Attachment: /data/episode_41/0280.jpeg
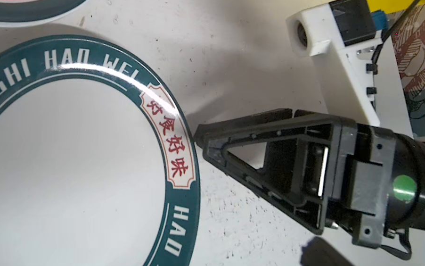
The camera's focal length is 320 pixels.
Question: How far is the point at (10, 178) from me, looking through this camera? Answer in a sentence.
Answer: In this image, the depth of the point at (10, 178) is roughly 6.7 inches.

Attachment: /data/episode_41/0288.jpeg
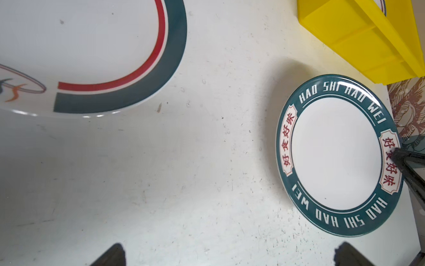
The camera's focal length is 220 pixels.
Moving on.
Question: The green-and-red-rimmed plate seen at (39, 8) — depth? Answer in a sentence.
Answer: Measured from the camera, the green-and-red-rimmed plate seen at (39, 8) is 6.1 inches away.

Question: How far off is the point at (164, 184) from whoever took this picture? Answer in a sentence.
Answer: From the viewpoint of this photo, the point at (164, 184) is 7.2 inches away.

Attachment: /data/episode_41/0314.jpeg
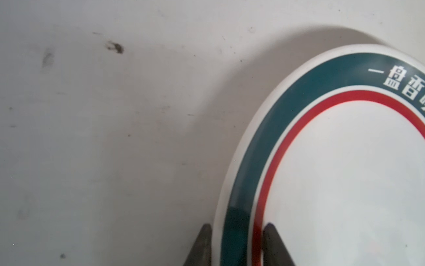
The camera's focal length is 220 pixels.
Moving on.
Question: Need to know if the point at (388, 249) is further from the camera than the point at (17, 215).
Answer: Yes

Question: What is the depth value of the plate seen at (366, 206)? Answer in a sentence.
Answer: The plate seen at (366, 206) is at a depth of 4.5 inches.

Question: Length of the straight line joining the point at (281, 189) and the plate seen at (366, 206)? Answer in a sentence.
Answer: The real-world distance between the point at (281, 189) and the plate seen at (366, 206) is approximately 2.1 inches.

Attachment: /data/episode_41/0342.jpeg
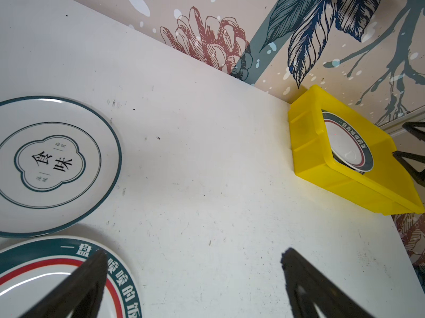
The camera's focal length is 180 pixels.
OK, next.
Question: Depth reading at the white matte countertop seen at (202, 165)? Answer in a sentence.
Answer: From where the picture was taken, the white matte countertop seen at (202, 165) is about 13.8 inches away.

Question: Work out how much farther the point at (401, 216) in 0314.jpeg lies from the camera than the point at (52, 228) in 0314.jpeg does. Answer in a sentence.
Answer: The point at (401, 216) in 0314.jpeg is more remote from the camera than the point at (52, 228) in 0314.jpeg by 1.2 inches.

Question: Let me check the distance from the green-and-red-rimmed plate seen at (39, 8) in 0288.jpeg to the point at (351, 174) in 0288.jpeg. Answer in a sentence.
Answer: The 3D distance between the green-and-red-rimmed plate seen at (39, 8) in 0288.jpeg and the point at (351, 174) in 0288.jpeg comes to 13.4 inches.

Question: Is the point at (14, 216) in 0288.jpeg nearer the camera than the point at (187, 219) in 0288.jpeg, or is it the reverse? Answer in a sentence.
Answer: Between the point at (14, 216) in 0288.jpeg and the point at (187, 219) in 0288.jpeg, the lens is nearest to the point at (14, 216) in 0288.jpeg.

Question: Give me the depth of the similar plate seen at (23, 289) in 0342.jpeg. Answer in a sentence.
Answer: The similar plate seen at (23, 289) in 0342.jpeg has a depth from the camera of 6.5 inches.

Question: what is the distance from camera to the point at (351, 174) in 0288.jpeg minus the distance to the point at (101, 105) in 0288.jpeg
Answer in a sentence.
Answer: The distance from the camera to the point at (351, 174) in 0288.jpeg minus the distance to the point at (101, 105) in 0288.jpeg comes out to 4.3 inches.

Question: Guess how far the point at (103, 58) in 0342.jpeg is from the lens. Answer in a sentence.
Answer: From where the picture was taken, the point at (103, 58) in 0342.jpeg is about 12.9 inches away.

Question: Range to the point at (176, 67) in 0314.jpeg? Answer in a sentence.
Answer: The depth at the point at (176, 67) in 0314.jpeg is 3.9 inches.

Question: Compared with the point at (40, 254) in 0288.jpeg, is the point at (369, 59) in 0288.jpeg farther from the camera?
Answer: Yes

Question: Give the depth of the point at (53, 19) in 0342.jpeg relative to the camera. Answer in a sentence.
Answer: The point at (53, 19) in 0342.jpeg appears at a camera distance of 12.0 inches.

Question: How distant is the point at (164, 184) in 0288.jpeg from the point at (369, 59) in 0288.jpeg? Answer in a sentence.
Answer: The Euclidean distance from the point at (369, 59) in 0288.jpeg to the point at (164, 184) in 0288.jpeg measures 18.8 inches.

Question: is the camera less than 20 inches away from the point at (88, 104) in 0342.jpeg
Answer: Yes

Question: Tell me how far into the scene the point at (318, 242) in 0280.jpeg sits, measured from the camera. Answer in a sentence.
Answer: Seen from the camera, the point at (318, 242) in 0280.jpeg lies at a depth of 4.1 inches.

